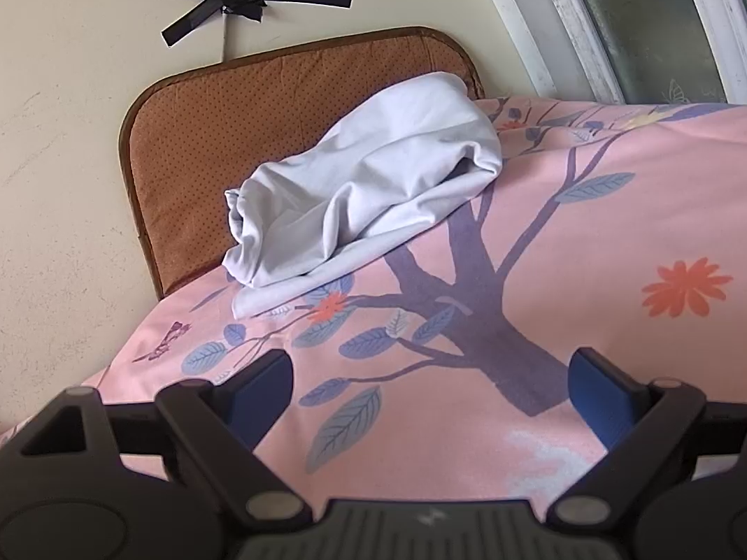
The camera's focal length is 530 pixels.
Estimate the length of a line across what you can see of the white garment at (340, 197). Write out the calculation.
True size ~ 20.4 cm
Edge pixels: (225, 267), (482, 112)
Size in the image = sqrt((482 - 225)**2 + (267 - 112)**2) = 300 px
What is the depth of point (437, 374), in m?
0.207
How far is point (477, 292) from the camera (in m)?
0.247
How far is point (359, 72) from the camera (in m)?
0.520
